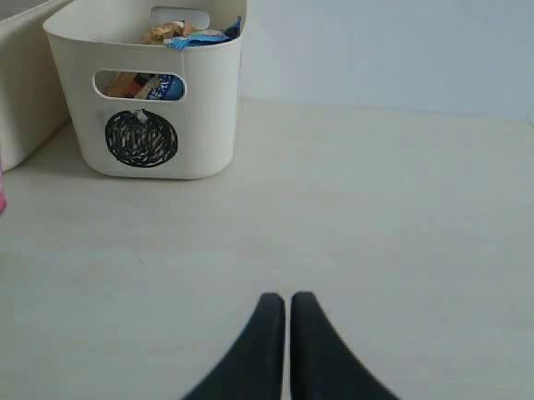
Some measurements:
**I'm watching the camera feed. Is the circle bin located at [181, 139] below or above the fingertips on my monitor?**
above

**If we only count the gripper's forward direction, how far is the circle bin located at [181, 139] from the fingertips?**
~334 millimeters

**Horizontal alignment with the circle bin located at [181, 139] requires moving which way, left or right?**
left

